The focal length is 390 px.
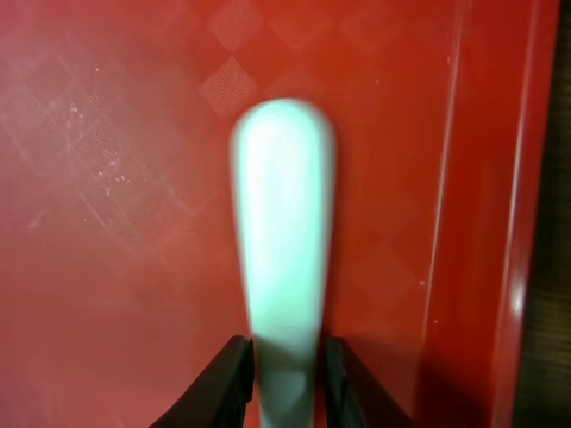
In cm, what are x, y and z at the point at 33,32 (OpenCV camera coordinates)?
(-7.3, -5.2, 11.0)

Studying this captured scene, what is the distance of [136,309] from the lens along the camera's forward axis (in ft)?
0.349

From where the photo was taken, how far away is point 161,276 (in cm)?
10.5

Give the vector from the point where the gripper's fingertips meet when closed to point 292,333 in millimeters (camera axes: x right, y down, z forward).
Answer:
(2, -5, 1)

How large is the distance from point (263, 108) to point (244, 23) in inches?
0.97

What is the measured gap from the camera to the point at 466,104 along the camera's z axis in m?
0.091

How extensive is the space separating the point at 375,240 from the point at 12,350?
0.109m

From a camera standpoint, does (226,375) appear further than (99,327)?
No

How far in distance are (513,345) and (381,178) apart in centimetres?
4.6

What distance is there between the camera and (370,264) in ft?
0.318

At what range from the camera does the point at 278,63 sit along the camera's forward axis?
0.328 feet

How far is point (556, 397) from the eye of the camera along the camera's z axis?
0.305 feet

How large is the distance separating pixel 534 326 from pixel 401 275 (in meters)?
0.035

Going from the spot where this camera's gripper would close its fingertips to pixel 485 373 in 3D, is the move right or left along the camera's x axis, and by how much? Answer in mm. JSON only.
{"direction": "right", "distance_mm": 43}

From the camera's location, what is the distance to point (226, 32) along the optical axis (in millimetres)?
102

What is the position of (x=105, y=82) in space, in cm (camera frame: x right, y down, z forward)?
(-5.0, -3.7, 10.7)

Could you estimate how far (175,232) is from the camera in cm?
10.4

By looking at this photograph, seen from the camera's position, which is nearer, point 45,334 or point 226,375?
point 226,375

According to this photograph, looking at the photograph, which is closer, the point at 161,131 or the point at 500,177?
the point at 500,177

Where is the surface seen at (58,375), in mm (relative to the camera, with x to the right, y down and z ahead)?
(-65, 46, 110)

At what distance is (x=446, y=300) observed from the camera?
0.092 meters

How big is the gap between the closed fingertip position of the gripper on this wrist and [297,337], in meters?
0.005

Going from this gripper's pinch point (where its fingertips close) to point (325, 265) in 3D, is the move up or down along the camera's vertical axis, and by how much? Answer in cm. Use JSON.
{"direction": "up", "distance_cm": 2.2}

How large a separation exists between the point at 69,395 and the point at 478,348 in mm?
109

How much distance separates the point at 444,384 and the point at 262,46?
0.313 ft
